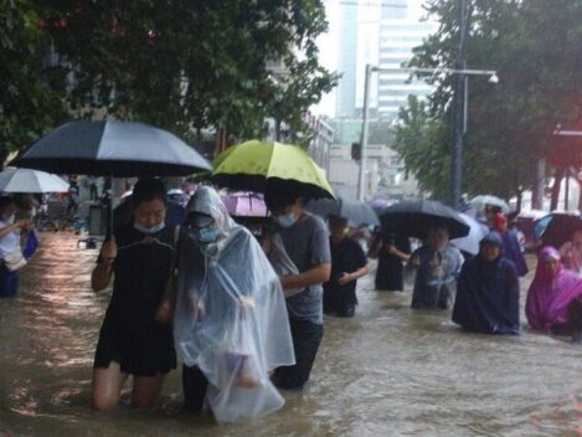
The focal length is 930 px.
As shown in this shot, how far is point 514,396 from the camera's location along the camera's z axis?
7.61 m

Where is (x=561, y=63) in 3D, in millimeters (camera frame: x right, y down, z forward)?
(9615, -5490, 33091)

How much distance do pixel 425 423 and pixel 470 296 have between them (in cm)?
491

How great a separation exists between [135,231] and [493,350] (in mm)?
5222

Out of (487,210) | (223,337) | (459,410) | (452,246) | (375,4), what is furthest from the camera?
(375,4)

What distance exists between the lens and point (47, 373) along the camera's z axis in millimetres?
7865

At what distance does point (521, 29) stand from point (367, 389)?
2829 centimetres

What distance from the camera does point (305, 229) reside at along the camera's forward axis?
22.4ft

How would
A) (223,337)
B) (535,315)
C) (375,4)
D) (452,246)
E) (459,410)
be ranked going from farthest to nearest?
(375,4)
(452,246)
(535,315)
(459,410)
(223,337)

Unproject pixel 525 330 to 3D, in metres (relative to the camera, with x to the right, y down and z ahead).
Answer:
(2.94, 1.41, 11.67)

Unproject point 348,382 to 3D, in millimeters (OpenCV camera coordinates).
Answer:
(489, 1408, 7960)

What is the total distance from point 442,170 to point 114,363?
141 feet

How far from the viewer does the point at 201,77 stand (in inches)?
599

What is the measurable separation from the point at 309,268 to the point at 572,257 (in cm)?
831

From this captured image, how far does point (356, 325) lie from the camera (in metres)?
11.7

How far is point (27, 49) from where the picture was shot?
1257 cm

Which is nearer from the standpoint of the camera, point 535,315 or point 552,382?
point 552,382

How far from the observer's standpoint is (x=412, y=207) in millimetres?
13119

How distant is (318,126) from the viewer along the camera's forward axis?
74094 mm

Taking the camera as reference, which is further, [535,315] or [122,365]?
[535,315]

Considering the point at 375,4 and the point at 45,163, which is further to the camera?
the point at 375,4

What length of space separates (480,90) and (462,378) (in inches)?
1130

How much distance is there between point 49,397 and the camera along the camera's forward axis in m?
6.92
